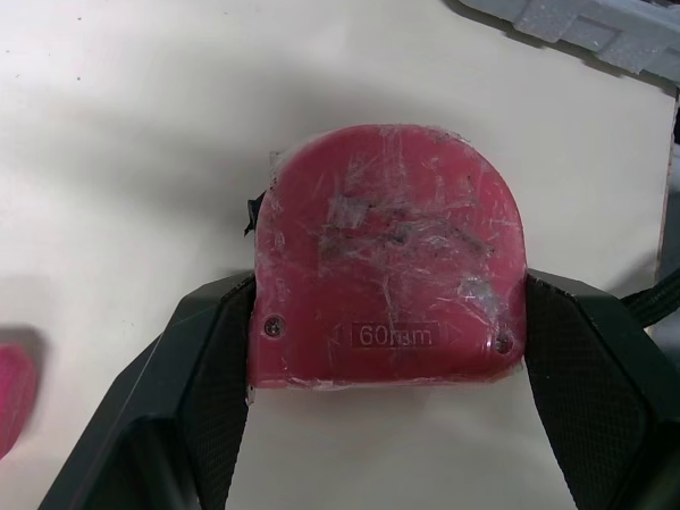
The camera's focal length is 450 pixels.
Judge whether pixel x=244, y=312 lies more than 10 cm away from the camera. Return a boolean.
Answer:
false
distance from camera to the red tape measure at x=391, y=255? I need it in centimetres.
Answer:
8.7 cm
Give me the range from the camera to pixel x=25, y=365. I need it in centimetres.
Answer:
9.0 cm
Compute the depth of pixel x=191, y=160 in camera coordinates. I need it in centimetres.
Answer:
10.5 cm
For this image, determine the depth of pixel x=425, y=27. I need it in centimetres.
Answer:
12.4 cm
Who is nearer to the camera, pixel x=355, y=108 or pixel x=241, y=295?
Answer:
pixel x=241, y=295
